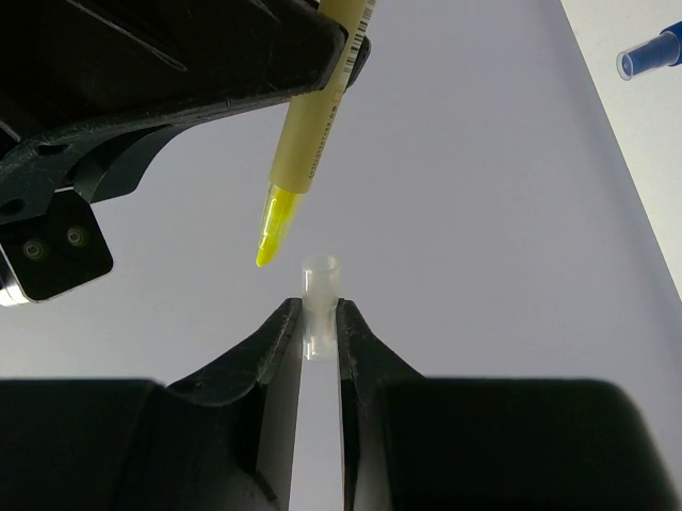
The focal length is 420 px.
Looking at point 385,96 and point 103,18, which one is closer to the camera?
point 103,18

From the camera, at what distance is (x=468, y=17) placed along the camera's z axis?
23.36 inches

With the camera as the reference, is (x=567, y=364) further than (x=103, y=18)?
Yes

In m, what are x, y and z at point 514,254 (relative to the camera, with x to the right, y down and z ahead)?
(0.250, -0.010, 0.586)

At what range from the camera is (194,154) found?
1.991 feet

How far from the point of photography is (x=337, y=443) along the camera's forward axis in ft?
1.967

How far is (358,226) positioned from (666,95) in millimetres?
381

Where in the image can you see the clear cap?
(320, 276)

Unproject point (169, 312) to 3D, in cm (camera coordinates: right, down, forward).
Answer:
(-25.1, 7.6, 62.2)

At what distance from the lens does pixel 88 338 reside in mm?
648

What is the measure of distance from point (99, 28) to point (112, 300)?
2.073 feet

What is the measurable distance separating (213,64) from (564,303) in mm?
602

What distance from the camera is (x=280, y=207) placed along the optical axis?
10.8 cm

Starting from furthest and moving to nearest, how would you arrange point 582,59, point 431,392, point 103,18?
point 582,59 → point 103,18 → point 431,392

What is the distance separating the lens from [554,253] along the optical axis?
1.894ft

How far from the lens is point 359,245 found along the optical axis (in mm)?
622

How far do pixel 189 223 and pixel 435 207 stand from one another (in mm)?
362

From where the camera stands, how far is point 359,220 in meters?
0.622
